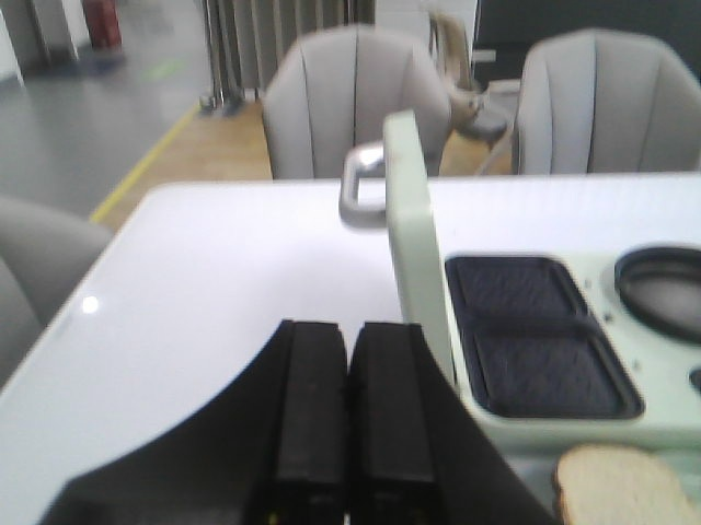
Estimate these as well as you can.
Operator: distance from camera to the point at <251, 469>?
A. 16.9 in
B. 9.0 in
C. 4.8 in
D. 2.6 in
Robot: D
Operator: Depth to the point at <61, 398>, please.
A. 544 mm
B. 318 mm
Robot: A
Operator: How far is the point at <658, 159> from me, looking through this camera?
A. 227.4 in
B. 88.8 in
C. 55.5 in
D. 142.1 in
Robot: C
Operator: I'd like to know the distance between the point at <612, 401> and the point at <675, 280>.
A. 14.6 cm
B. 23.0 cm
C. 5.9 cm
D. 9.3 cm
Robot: B
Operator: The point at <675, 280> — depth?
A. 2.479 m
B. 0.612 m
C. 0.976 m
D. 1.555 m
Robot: B
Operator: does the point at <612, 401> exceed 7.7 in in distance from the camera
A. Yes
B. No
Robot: A
